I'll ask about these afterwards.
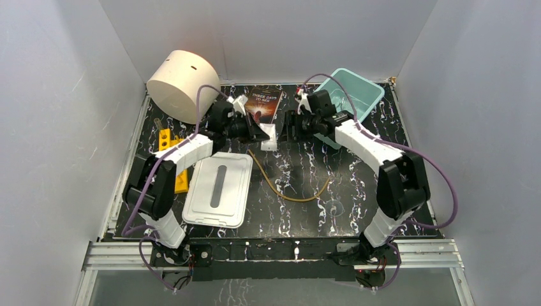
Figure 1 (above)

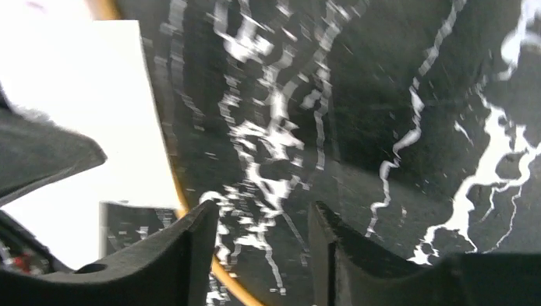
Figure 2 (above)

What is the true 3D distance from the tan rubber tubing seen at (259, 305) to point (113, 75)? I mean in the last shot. 7.6 inches
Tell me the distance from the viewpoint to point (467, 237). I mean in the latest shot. 6.2 inches
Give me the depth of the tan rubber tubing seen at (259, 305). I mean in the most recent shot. 10.0 inches
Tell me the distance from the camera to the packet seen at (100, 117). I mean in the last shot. 9.8 inches
